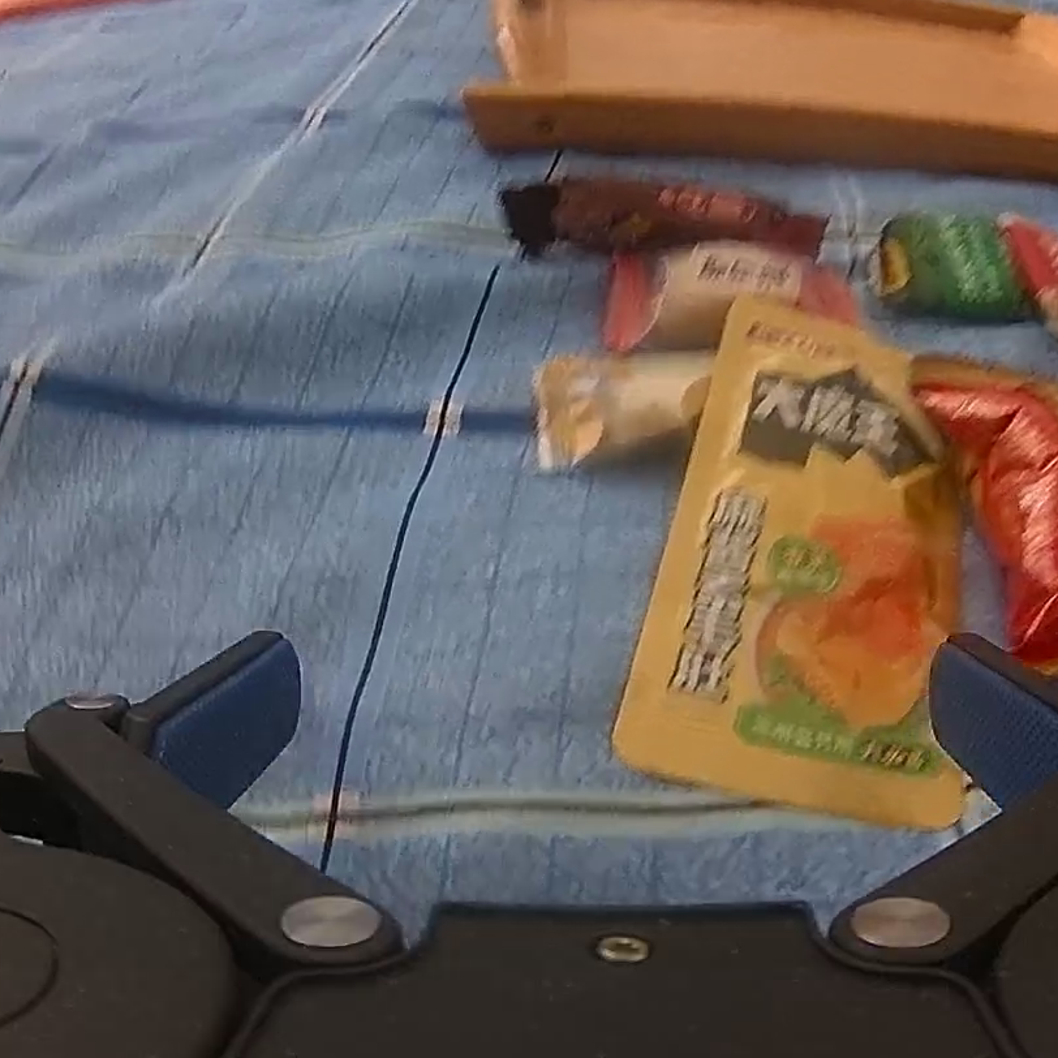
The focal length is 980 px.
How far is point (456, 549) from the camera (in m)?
0.20
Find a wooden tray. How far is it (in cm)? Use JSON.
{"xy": [623, 56], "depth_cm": 44.9}
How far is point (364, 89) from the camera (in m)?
0.40
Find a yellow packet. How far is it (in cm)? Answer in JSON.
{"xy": [804, 603], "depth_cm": 18.8}
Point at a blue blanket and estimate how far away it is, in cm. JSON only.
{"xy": [8, 368], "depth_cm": 20.6}
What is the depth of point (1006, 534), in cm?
19.1
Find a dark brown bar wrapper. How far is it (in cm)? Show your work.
Pixel: (609, 215)
Endpoints: (504, 215), (823, 218)
Size in the image = sqrt((823 - 504)**2 + (218 - 215)**2) = 319 px
Actual size ~ 9.4 cm
Depth = focal length * actual size / size in the image = 980 * 9.4 / 319 = 28.9 cm
